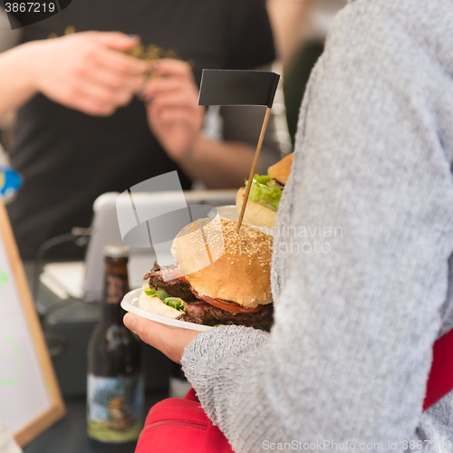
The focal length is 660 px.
Query: Work out how far the wooden skewer is from the camera's viewpoint.
1. 58.1 cm 2. 28.7 cm 3. 117.5 cm 4. 14.2 cm
Result: 1.
Query: For this photo, is the hamburger @ <214, 276> or the dark beer bottle @ <114, 361> closer to the camera?
1. the dark beer bottle 2. the hamburger
Result: 2.
Query: How far from the camera would you say the white paper plate @ <168, 322> is?
1. 15.6 cm 2. 57.6 cm 3. 30.0 cm 4. 8.1 cm
Result: 2.
Query: Width across the hamburger @ <214, 276>, please.
1. 11.9 cm 2. 16.9 cm
Result: 1.
